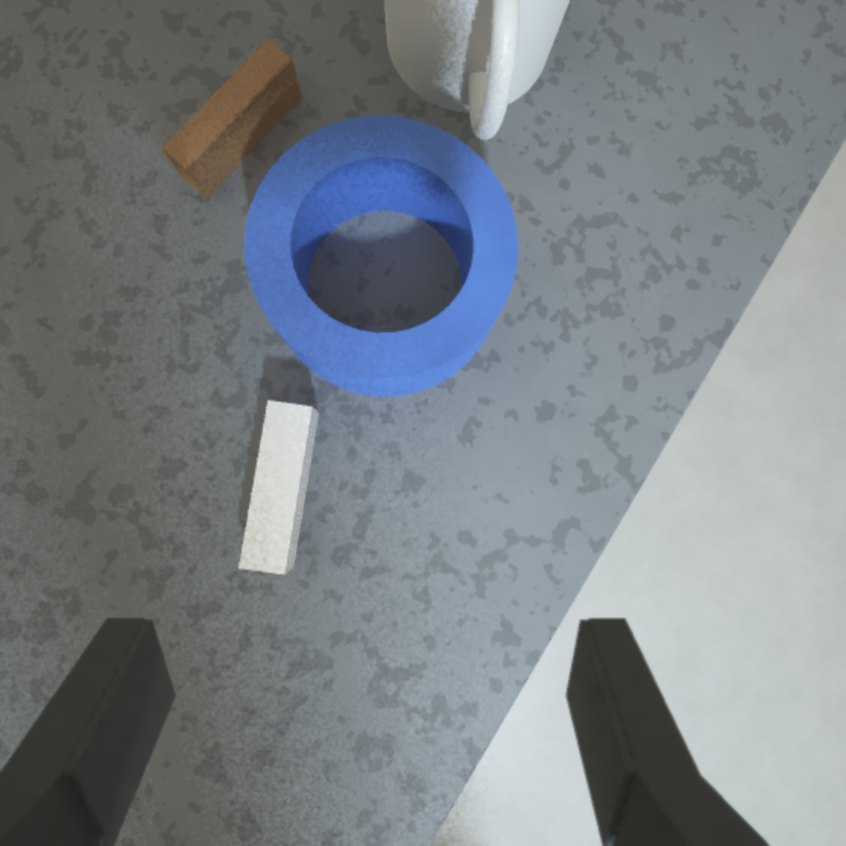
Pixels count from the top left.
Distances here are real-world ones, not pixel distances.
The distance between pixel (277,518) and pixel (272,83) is 201 millimetres.
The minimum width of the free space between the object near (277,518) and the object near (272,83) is 111 millimetres.
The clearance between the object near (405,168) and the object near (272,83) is 39 millimetres.
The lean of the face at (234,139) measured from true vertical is 0°.
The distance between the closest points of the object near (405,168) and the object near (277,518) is 15 millimetres.
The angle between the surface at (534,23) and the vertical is 2°.
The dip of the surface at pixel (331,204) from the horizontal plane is 90°.
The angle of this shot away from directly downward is 7°.
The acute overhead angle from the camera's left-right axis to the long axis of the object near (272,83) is 50°.
